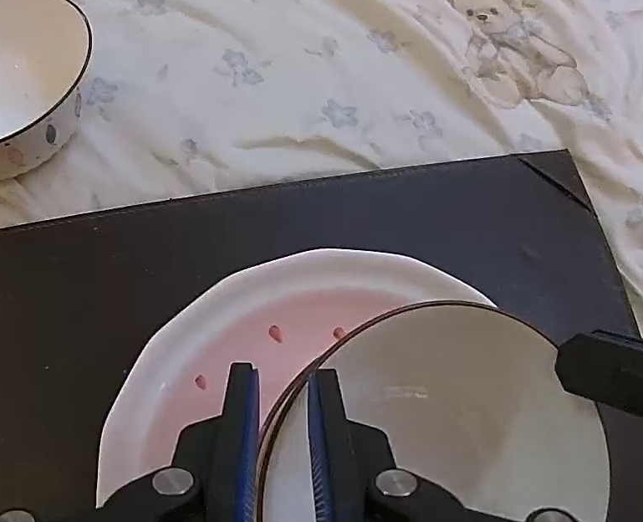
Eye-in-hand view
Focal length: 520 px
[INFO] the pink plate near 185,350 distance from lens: 189 mm
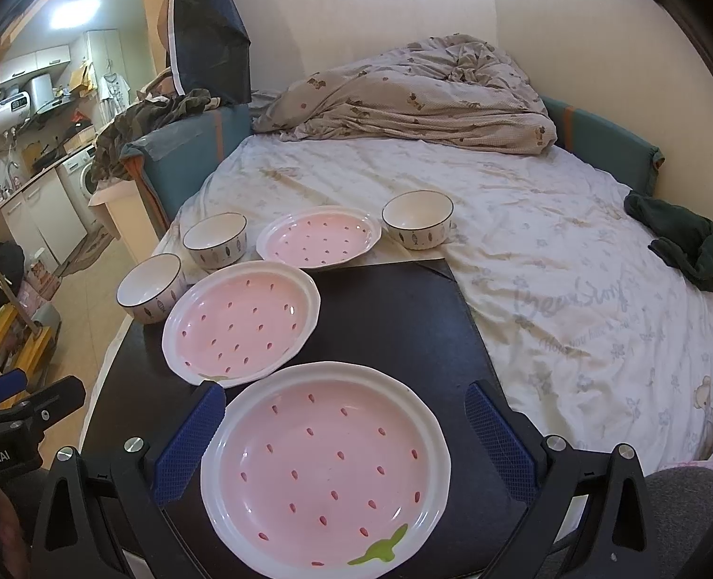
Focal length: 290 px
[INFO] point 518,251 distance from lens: 399 mm
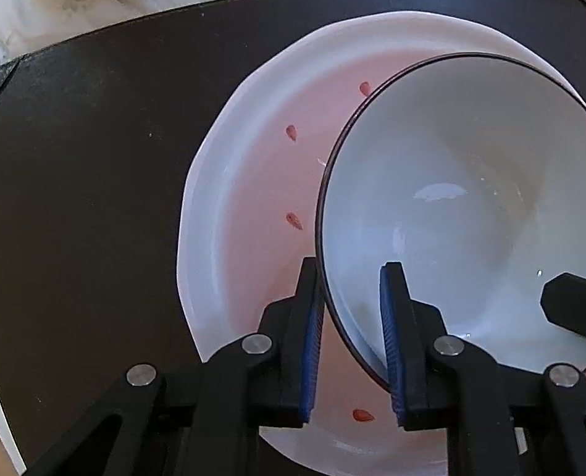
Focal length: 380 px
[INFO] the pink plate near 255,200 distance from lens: 147 mm
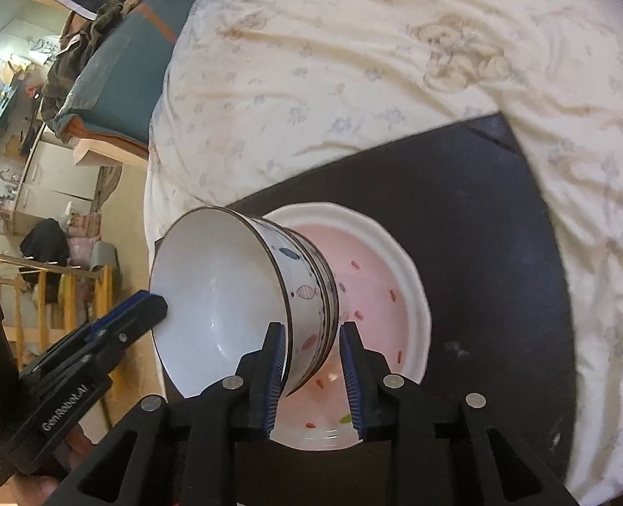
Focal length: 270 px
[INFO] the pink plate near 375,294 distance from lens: 200 mm
